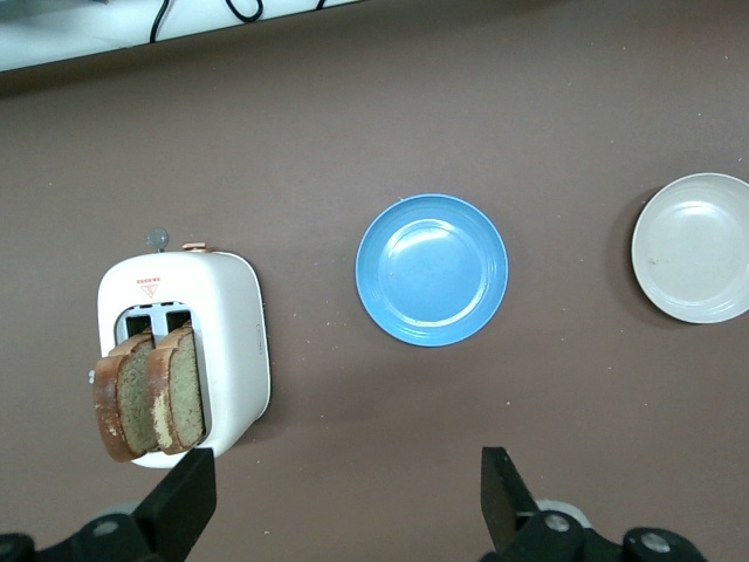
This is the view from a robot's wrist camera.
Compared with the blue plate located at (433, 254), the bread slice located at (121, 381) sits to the left in the photo.
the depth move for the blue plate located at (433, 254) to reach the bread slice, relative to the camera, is closer
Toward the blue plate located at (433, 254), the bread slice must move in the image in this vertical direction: up.
